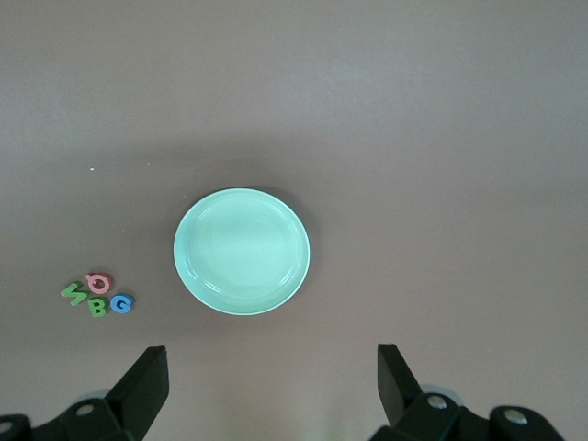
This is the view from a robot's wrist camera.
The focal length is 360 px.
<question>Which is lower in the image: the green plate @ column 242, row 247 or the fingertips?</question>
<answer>In the image, the fingertips appear lower than the green plate @ column 242, row 247.</answer>
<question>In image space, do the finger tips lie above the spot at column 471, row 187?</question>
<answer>No.</answer>
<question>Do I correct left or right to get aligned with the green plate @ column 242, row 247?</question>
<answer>Left.</answer>
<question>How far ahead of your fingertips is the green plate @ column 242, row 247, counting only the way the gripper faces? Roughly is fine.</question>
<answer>The green plate @ column 242, row 247: 38 cm.</answer>
